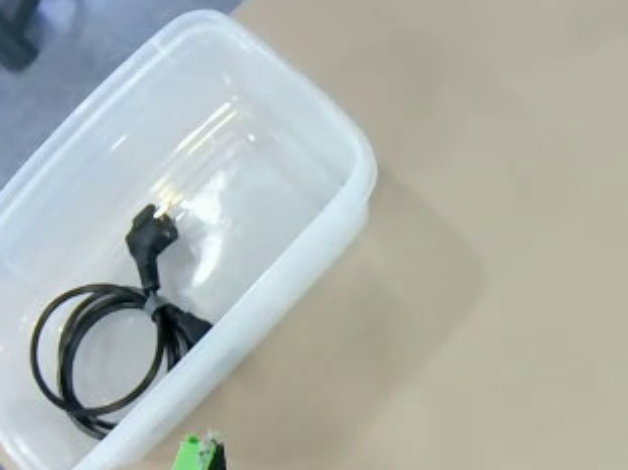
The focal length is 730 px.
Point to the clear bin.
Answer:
[307,95]

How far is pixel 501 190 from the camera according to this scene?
56.3cm

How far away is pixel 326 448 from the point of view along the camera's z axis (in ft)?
1.762

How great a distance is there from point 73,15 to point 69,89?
246mm

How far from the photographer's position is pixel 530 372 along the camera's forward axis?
51.7cm

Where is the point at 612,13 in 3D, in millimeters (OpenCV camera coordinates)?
(257, -199, 586)

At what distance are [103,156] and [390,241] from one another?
0.241 meters

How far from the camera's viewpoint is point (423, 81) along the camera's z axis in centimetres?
60.7

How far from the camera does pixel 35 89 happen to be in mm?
1897

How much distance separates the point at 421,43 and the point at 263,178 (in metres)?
0.180

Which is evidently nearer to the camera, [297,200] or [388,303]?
[388,303]

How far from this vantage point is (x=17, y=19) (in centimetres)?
184.3

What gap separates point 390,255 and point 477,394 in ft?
0.419

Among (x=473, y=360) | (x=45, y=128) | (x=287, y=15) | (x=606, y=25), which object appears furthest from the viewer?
(x=45, y=128)

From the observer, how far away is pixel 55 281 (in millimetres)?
609

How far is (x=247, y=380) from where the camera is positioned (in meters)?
0.567

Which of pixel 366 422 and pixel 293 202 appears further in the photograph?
pixel 293 202

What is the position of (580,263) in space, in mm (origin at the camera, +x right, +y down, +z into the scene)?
(202, 21, 531)
